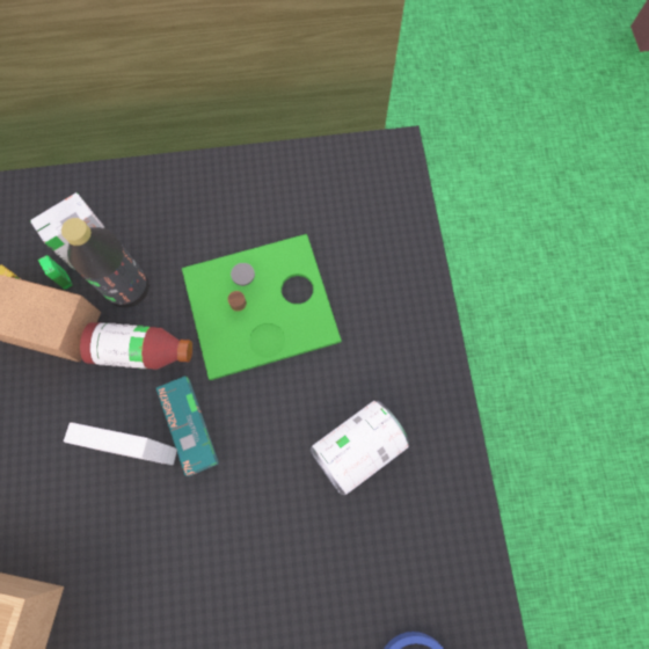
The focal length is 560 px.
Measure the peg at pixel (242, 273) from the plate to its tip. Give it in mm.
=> 6
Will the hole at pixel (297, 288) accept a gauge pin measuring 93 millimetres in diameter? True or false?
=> False.
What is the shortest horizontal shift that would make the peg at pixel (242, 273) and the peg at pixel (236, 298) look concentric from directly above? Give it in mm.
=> 45
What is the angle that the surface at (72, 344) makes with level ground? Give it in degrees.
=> 90
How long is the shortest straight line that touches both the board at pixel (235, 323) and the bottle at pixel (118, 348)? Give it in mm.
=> 13
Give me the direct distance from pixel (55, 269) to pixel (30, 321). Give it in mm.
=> 85
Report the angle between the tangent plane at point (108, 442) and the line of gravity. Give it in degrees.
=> 90
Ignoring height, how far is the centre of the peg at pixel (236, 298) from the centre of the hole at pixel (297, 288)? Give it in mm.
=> 90
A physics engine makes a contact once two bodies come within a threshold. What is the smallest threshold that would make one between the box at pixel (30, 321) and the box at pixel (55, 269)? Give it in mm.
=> 20
